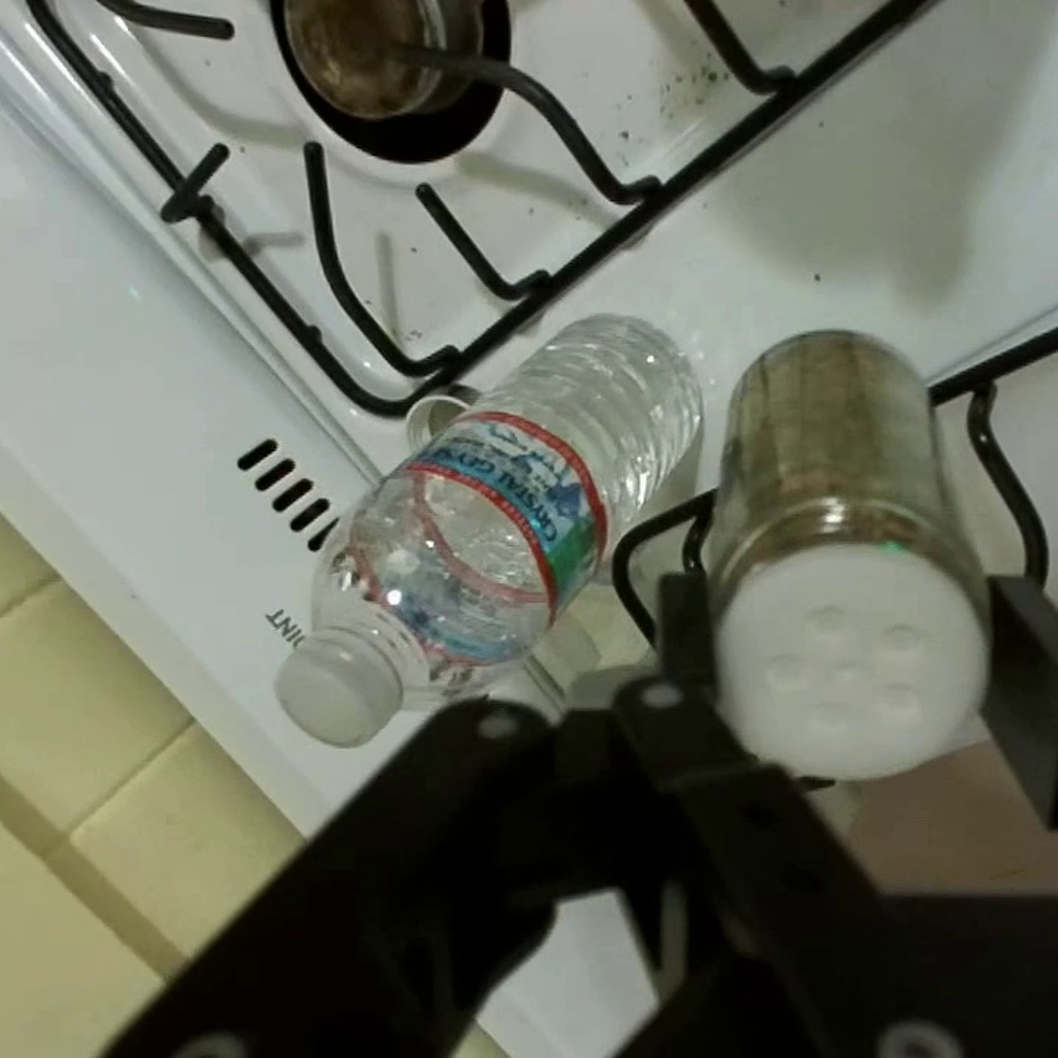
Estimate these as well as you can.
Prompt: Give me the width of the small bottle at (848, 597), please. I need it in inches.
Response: Approx. 1.5 in

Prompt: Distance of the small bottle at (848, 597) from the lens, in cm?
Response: Approx. 14.7 cm

